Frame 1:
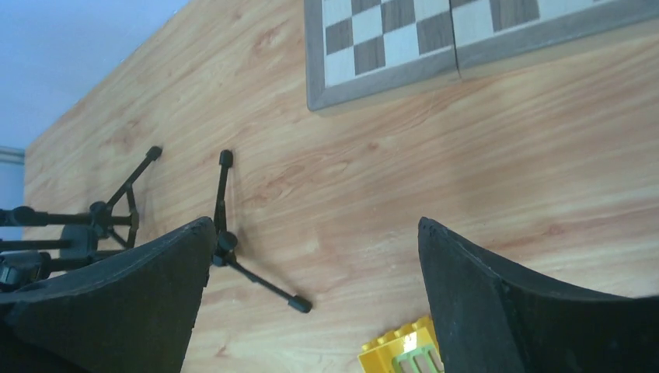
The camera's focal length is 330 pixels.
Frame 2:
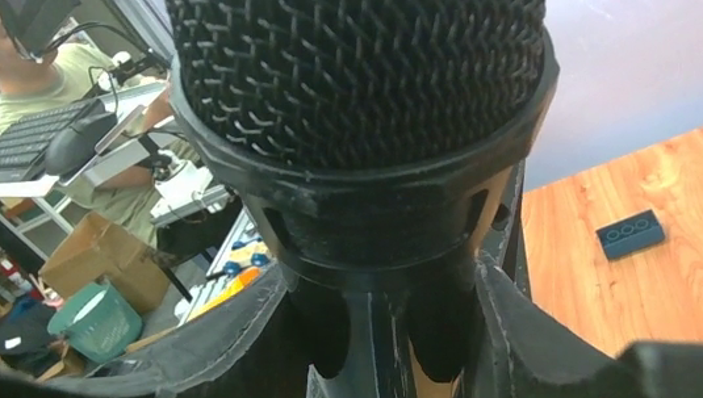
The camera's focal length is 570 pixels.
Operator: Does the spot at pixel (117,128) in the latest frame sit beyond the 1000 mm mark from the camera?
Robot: no
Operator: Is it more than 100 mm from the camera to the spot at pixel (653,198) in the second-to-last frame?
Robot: yes
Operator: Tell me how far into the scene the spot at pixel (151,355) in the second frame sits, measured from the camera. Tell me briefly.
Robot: 81 mm or so.
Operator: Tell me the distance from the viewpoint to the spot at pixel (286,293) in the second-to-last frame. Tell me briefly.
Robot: Estimated at 335 mm.
